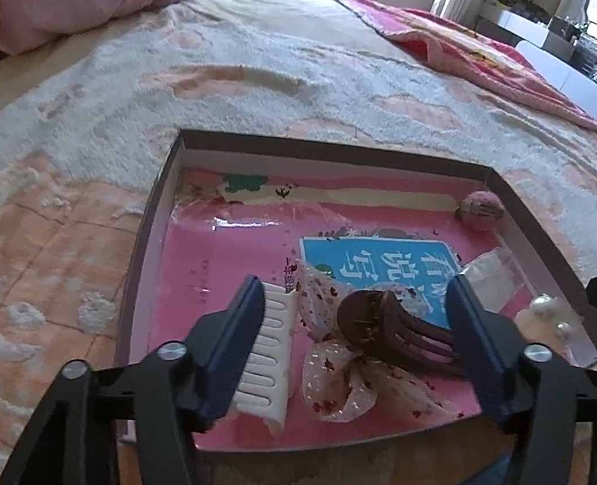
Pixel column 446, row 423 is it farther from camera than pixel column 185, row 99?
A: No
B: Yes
A
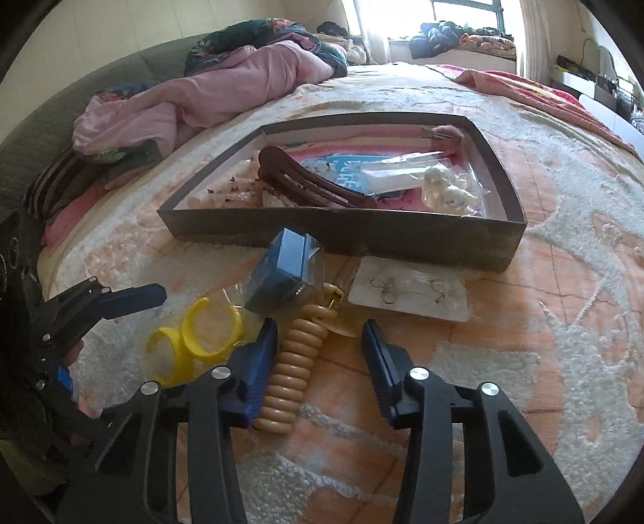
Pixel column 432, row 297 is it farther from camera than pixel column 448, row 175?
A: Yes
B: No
B
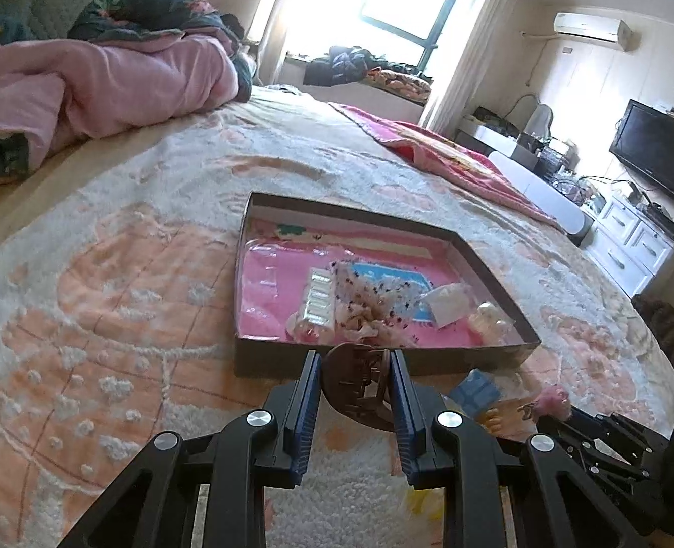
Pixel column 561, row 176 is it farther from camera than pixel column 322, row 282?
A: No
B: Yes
B
